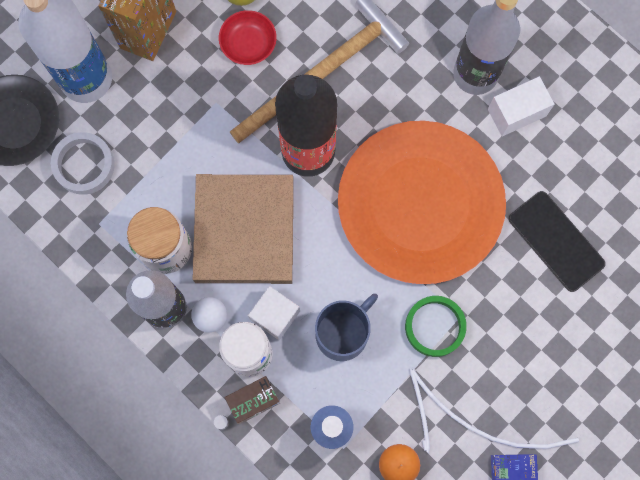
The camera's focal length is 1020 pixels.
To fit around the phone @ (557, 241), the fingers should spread 0.08 m.
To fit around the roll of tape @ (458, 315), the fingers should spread 0.09 m.
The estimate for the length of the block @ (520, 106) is 0.10 m.
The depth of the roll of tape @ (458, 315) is 1.60 m.
